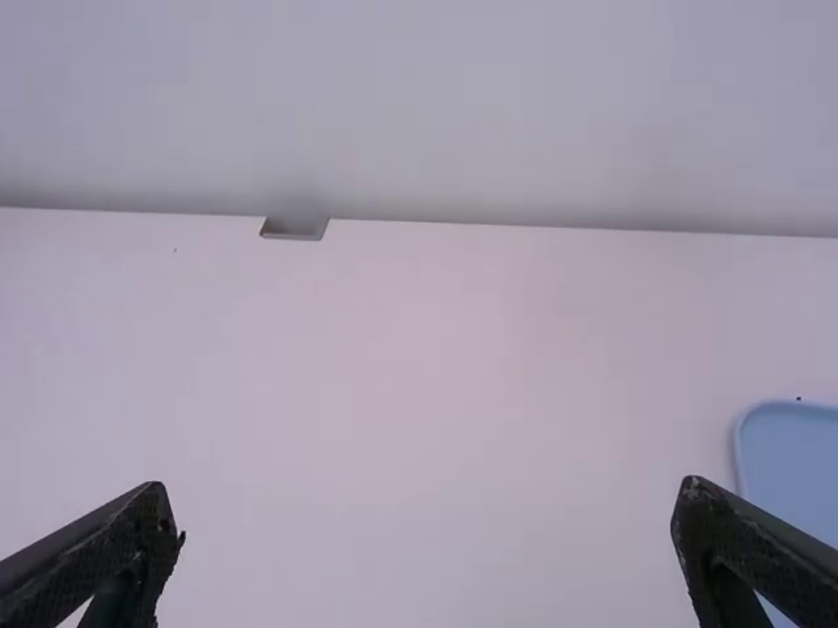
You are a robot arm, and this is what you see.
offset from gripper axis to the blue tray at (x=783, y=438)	right 22.9 cm and down 13.6 cm
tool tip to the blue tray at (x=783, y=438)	32.6 cm
